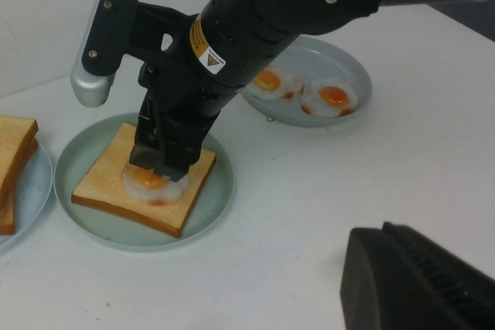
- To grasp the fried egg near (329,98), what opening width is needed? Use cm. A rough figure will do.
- 8 cm
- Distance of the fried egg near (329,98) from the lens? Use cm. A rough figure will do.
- 64 cm
